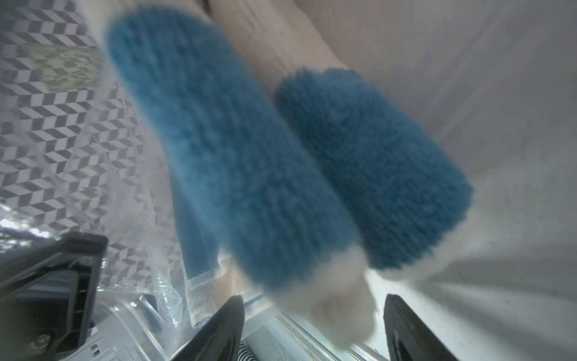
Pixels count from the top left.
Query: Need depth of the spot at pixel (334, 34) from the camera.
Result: 68 mm.
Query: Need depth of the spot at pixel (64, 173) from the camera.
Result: 447 mm.
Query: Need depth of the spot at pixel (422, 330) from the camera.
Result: 65 mm.
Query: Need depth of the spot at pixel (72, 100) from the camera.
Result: 486 mm.
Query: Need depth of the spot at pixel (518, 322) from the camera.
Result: 64 mm.
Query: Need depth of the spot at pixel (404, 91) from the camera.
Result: 61 mm.
